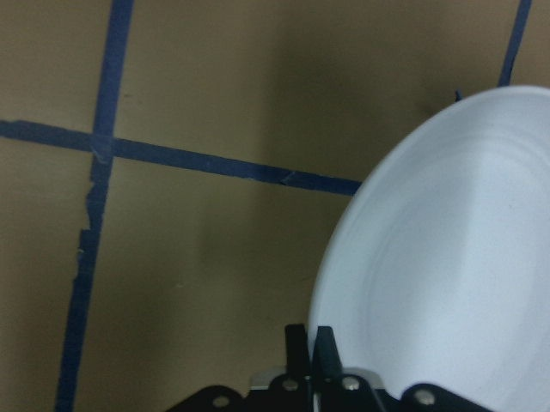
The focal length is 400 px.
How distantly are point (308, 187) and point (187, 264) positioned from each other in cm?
8.6

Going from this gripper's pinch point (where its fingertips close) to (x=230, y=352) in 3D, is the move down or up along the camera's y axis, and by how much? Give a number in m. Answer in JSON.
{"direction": "down", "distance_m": 0.033}

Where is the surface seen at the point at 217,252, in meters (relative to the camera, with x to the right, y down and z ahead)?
(-0.035, 0.027, 0.235)

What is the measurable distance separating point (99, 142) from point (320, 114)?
0.407 ft

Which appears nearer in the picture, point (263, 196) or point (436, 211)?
point (436, 211)

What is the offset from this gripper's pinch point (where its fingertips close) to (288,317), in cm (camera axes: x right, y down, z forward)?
(-0.5, 1.3, 9.6)

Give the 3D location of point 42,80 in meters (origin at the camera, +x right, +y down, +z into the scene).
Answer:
(-0.114, -0.062, 0.193)

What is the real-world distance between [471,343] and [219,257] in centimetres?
14.9

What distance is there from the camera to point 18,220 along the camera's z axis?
20.2 centimetres

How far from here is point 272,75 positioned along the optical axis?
0.739 feet

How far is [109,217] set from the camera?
0.214m

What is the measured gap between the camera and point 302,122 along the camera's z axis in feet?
0.771

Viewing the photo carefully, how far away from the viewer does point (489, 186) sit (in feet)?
0.657

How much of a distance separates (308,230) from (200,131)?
0.089 meters

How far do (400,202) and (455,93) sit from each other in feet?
0.387

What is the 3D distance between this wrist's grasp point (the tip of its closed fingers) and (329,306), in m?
0.028

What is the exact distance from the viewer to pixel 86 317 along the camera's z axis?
220 mm

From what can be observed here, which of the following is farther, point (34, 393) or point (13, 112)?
point (34, 393)

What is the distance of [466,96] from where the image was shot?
0.264m

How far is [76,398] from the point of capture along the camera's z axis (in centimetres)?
22.6

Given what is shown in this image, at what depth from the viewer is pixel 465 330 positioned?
8.48 inches

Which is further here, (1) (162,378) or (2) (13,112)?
(1) (162,378)

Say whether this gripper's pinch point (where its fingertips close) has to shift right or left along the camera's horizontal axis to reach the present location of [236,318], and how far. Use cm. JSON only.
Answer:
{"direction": "left", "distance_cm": 3.7}

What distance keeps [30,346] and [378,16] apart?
271 millimetres

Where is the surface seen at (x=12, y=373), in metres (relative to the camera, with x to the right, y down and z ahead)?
(-0.143, 0.090, 0.214)
